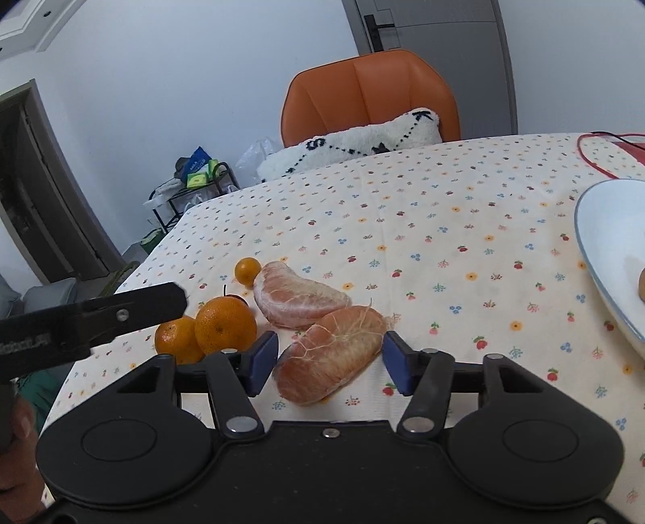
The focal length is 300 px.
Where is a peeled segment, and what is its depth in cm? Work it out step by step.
Pixel: (337, 348)
Edge pixels: (309, 328), (351, 379)
Size in the image = sqrt((351 - 309)**2 + (379 - 328)**2) = 66 px
Real size ~ 3.6 cm
Distance from the camera = focal length * real size / size in the image = 300 * 3.6 / 66 = 16.4 cm
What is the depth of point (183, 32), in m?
1.268
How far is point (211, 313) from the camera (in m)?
0.175
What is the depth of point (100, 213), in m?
2.062
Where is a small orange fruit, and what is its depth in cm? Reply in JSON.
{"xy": [225, 323], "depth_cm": 17.2}
